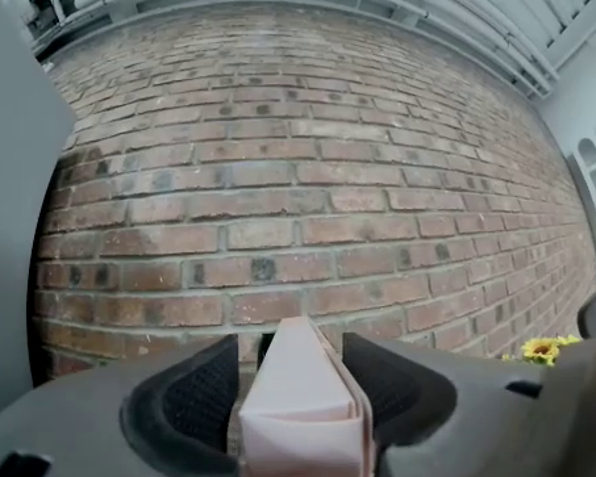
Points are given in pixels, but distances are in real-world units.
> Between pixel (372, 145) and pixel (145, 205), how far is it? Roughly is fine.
48 centimeters
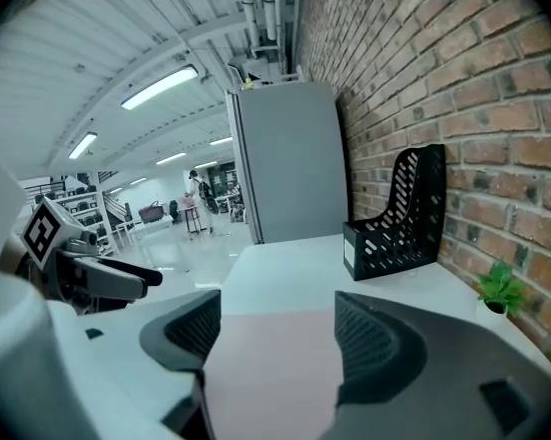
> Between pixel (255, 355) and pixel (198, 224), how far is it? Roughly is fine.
427 centimeters
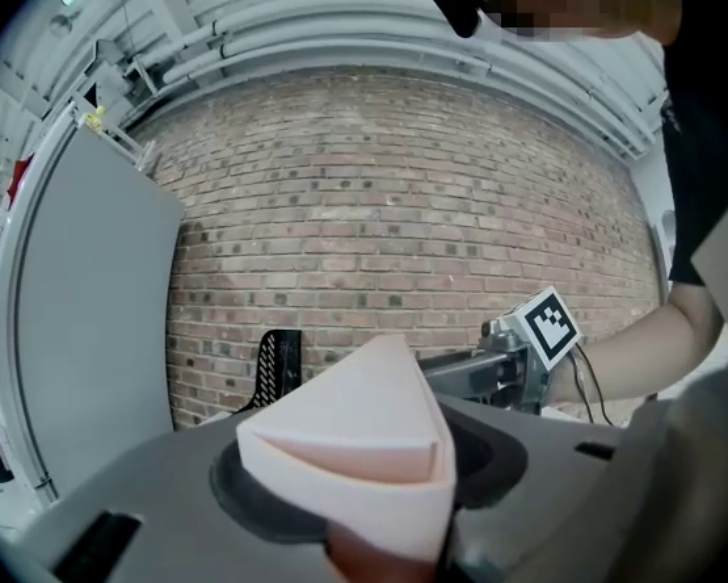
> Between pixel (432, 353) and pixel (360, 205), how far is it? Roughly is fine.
54 centimeters
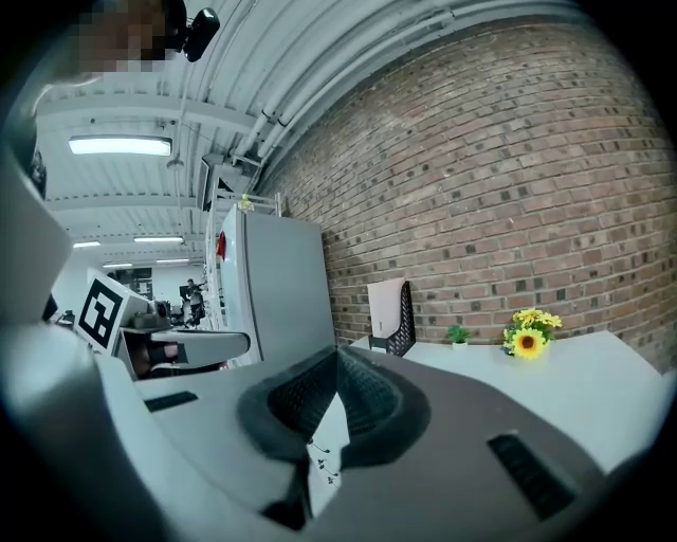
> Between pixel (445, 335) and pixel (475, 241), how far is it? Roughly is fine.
42 centimeters
